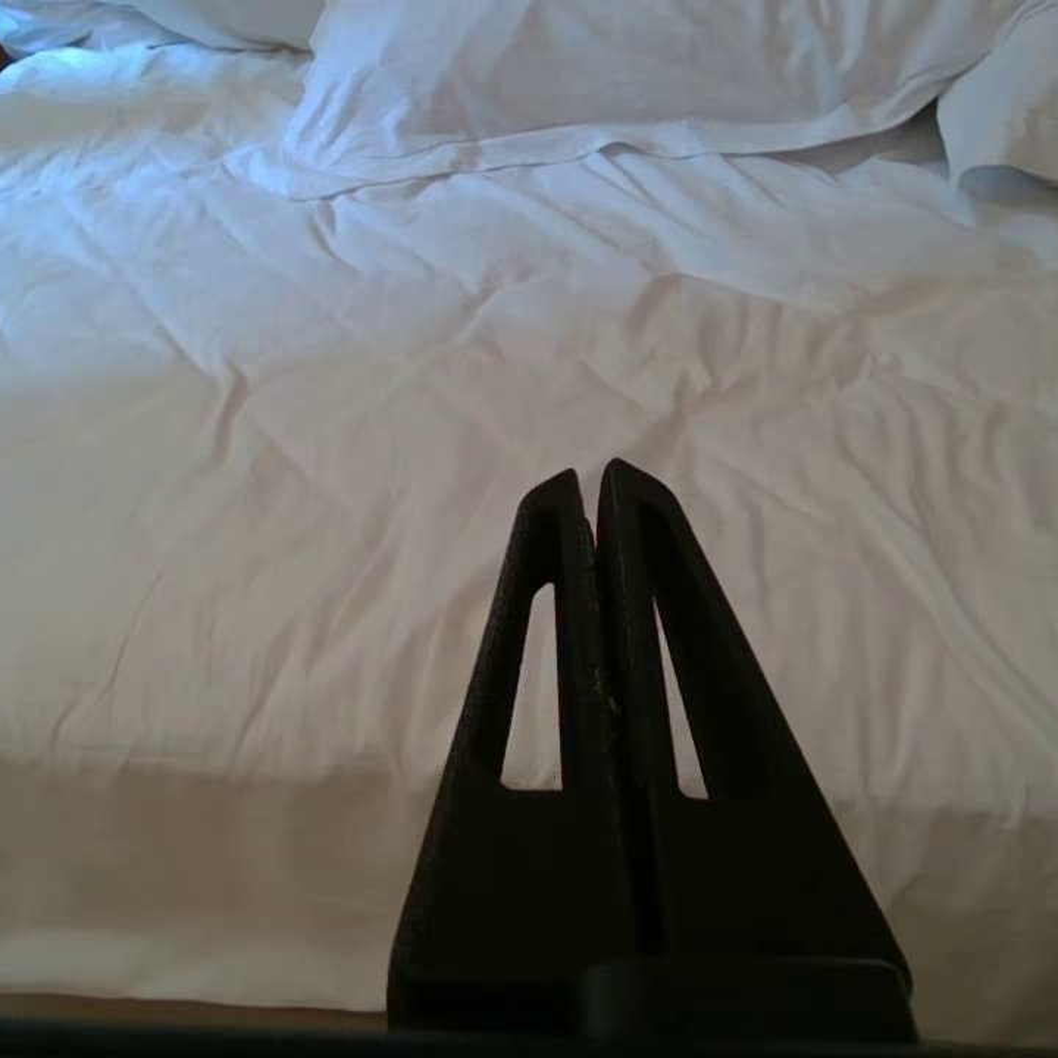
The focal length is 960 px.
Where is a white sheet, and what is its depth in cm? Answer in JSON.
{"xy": [52, 472], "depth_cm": 61.8}
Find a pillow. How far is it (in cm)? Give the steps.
Position in the image: (476, 83)
Edges: (303, 98), (932, 98)
Span in pixels = 932 - 303 = 629 px
Physical span ≈ 62.3 cm
Depth = focal length · physical span / span in pixels = 960 · 62.3 / 629 = 95.1 cm
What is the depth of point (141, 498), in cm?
60.1
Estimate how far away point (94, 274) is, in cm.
80.2
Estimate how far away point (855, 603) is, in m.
0.526
